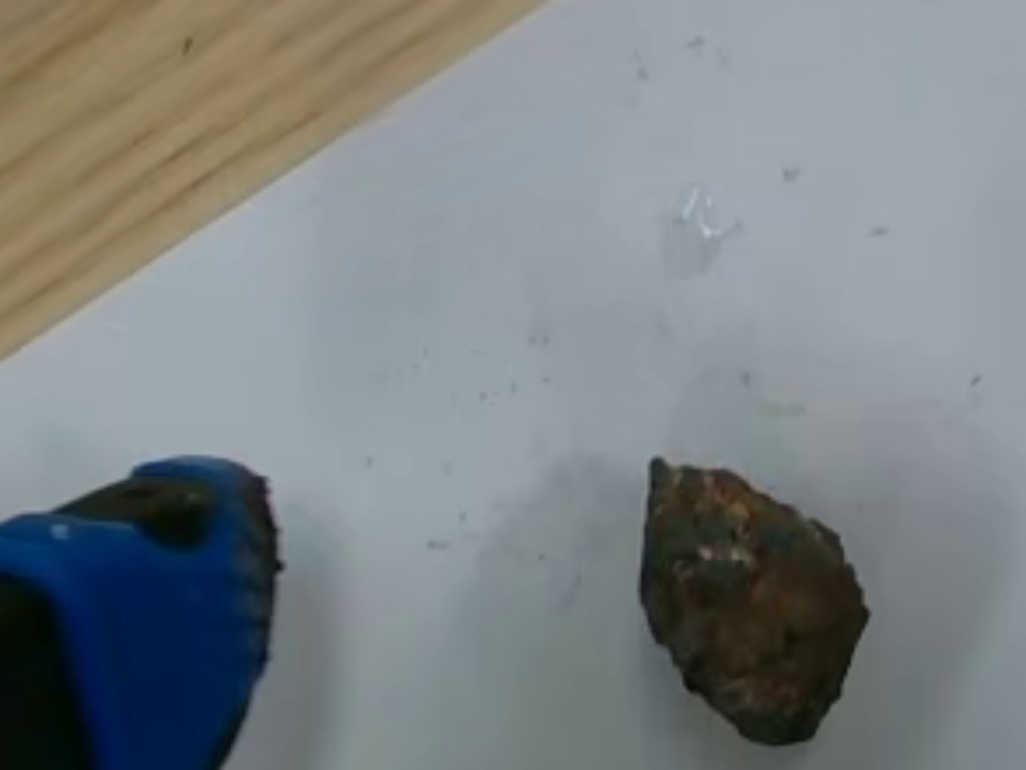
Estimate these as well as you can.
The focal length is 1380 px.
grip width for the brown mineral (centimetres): 2
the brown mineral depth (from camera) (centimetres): 11
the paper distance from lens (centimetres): 12
